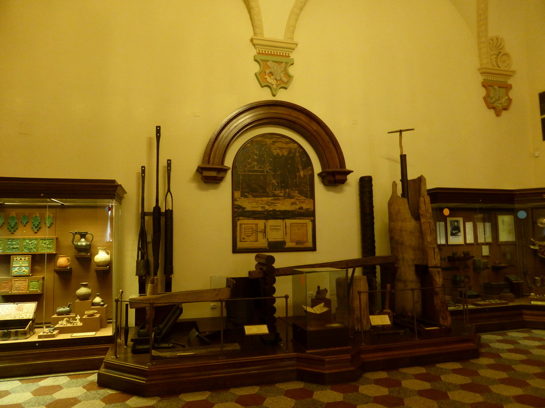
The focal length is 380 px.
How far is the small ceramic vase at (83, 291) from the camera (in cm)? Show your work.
Edge pixels: (83, 282), (83, 300)
Real span ~ 25.7 cm
Span in the image = 300 - 282 = 18 px
Distance from the camera = focal length * real span / span in the image = 380 * 25.7 / 18 = 542.6 cm
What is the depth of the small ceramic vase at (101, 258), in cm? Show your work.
Edge pixels: (102, 247), (102, 266)
Real span ~ 28.0 cm
Span in the image = 266 - 247 = 19 px
Distance from the camera = focal length * real span / span in the image = 380 * 28.0 / 19 = 560.0 cm
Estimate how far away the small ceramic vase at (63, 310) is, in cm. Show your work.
Edge pixels: (55, 309), (71, 309)
Real span ~ 21.7 cm
Span in the image = 71 - 55 = 16 px
Distance from the camera = focal length * real span / span in the image = 380 * 21.7 / 16 = 515.4 cm
